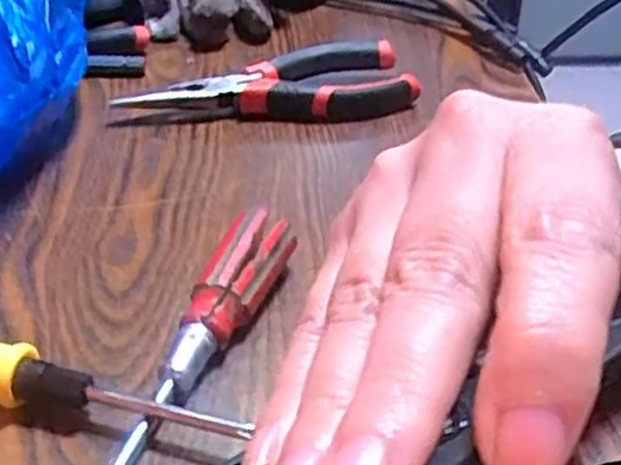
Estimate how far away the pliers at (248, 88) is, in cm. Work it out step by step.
Edge pixels: (108, 105), (418, 78)
True size across the view ~ 16.5 cm
Size in the image = sqrt((418 - 108)**2 + (105 - 78)**2) = 311 px
Focal length ~ 820 px
Depth = focal length * true size / size in the image = 820 * 16.5 / 311 = 43.5 cm
